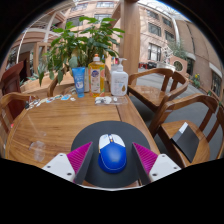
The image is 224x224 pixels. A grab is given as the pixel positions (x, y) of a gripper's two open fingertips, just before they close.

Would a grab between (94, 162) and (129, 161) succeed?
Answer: Yes

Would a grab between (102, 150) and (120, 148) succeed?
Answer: No

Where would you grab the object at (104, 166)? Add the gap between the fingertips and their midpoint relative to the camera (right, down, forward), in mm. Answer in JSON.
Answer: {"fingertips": [[93, 153], [128, 150]], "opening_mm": 85, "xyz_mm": [-2, 98, 194]}

